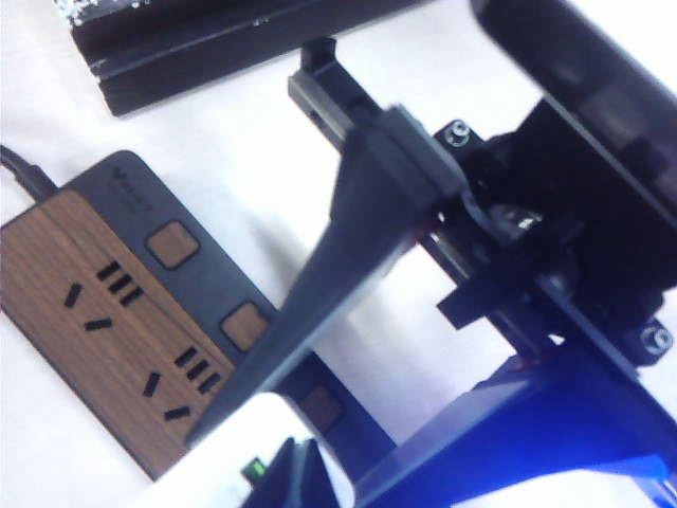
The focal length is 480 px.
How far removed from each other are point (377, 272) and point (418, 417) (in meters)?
0.13

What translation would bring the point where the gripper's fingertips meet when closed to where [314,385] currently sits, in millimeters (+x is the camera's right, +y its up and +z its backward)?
(-4, -14, -95)

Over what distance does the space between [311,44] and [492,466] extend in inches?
4.75

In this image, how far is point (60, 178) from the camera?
206 millimetres

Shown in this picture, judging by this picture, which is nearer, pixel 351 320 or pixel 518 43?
pixel 518 43

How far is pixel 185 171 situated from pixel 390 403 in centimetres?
14.1

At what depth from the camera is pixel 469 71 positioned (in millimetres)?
262

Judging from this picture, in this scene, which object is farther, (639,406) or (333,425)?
(333,425)

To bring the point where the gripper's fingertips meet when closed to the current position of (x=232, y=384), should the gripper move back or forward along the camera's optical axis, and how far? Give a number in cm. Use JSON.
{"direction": "forward", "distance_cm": 1.9}

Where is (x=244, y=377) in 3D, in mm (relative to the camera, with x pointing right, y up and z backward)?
(-24, -29, -113)

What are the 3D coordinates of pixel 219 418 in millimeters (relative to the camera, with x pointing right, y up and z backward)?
(-31, -39, -115)

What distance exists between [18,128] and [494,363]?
0.786 feet

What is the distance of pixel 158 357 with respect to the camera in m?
0.17

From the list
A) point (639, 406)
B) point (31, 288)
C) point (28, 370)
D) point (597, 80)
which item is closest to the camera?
point (597, 80)

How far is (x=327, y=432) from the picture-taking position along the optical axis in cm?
18.7

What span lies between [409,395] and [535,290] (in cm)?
11.9

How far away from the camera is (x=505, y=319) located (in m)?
0.13

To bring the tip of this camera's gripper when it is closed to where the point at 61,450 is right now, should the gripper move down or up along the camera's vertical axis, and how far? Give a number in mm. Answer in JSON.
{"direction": "down", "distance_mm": 38}

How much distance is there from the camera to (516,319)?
128mm

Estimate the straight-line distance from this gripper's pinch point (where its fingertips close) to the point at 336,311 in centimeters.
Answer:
3.4

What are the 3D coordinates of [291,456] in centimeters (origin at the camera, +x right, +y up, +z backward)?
(-1.0, -3.7, -9.0)

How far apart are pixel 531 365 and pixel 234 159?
159 mm

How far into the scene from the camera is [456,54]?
0.26 meters

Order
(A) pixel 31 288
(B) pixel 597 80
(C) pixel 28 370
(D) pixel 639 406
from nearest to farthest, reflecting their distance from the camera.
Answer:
1. (B) pixel 597 80
2. (D) pixel 639 406
3. (A) pixel 31 288
4. (C) pixel 28 370

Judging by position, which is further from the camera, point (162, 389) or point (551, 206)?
point (162, 389)

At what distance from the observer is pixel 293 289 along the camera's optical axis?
11.6cm

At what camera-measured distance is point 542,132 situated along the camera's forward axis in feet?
0.38
